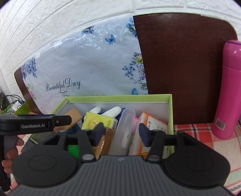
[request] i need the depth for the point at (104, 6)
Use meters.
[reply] 0.167 m.
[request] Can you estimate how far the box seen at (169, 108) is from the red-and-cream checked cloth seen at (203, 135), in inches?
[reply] 4.8 in.
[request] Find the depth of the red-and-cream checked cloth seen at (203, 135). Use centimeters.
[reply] 18.7 cm.
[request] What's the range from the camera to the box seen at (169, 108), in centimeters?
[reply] 17.2 cm.
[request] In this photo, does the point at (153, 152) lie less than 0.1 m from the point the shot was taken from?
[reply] Yes.
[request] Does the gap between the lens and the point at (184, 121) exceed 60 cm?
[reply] No.
